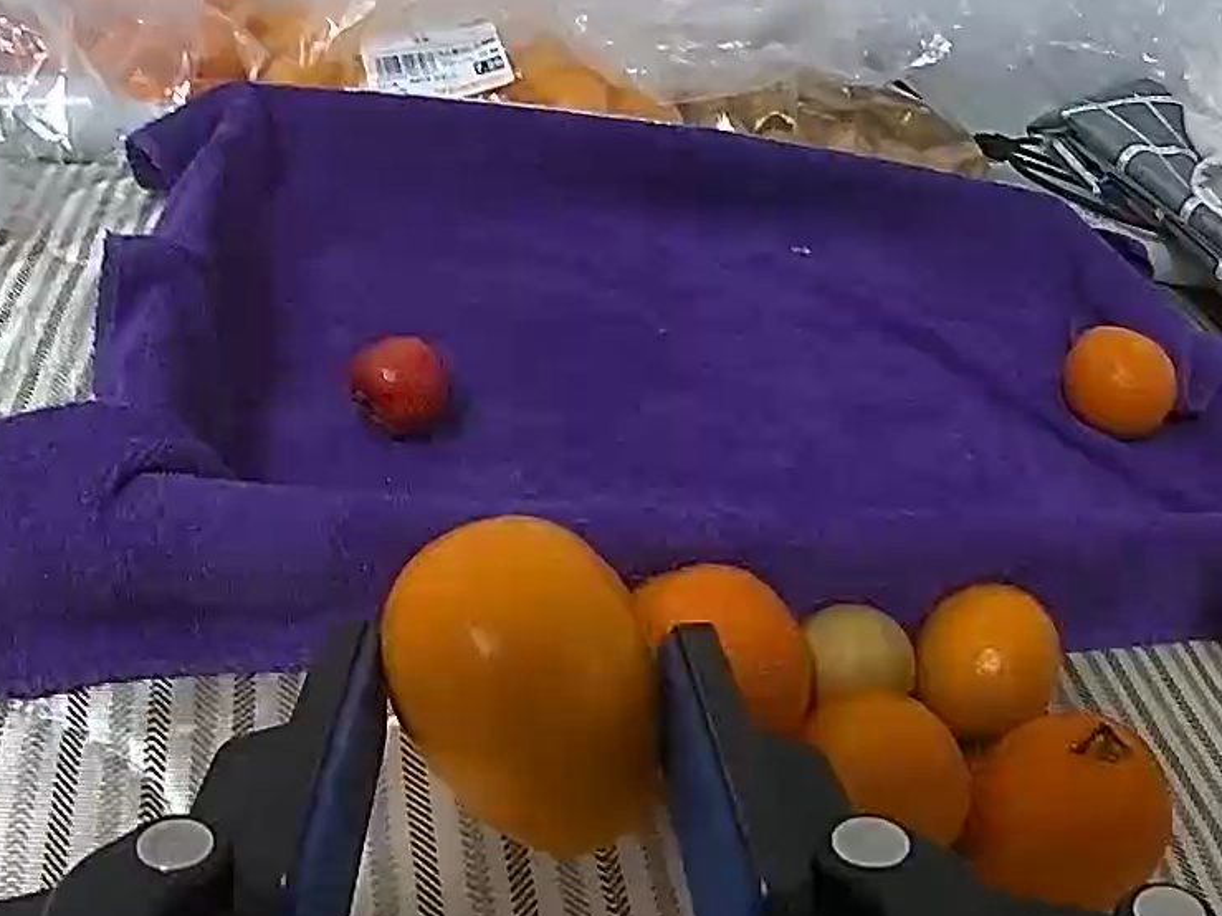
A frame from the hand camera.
A grasp on the small red fruit at (x=399, y=382) requires a jaw opening of about 2.4 centimetres.
As the crow flies, the small red fruit at (x=399, y=382) to the big oval orange fruit at (x=528, y=701) is 13.1 centimetres.
From the camera's viewpoint, the closer of the big oval orange fruit at (x=528, y=701) and the small red fruit at (x=399, y=382) is the big oval orange fruit.
